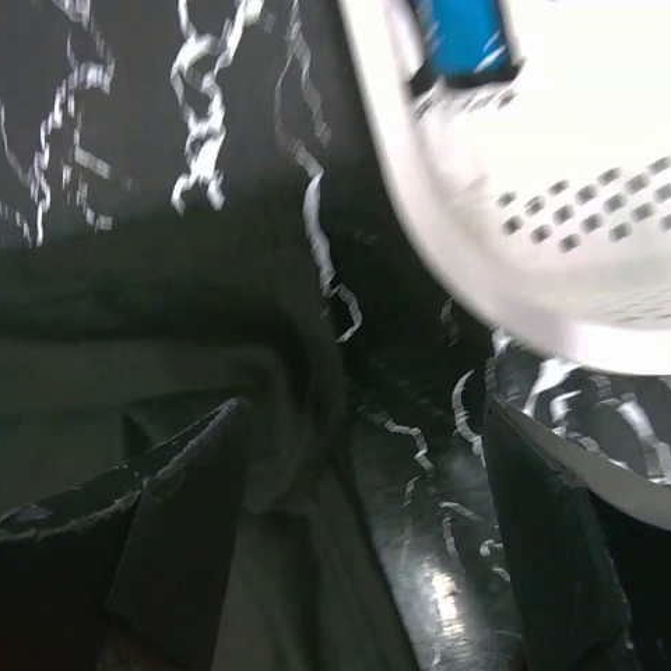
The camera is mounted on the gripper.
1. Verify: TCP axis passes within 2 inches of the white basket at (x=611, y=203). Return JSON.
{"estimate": false}
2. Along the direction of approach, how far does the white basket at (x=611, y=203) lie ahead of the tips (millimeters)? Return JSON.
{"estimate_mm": 104}
